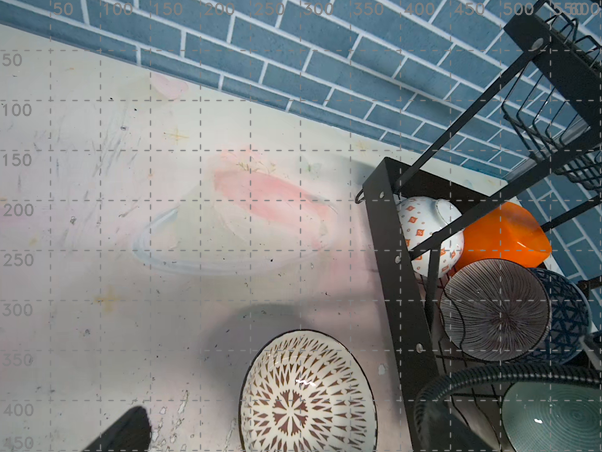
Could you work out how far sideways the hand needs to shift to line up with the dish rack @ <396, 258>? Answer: Right: 5.4 in
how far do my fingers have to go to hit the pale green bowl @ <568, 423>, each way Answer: Right: 11.7 in, down: 7.3 in, forward: 4.7 in
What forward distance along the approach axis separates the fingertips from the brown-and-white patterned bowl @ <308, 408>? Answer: 4.2 in
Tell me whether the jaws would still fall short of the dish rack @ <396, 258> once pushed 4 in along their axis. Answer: Yes
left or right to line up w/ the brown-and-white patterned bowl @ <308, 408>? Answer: Right
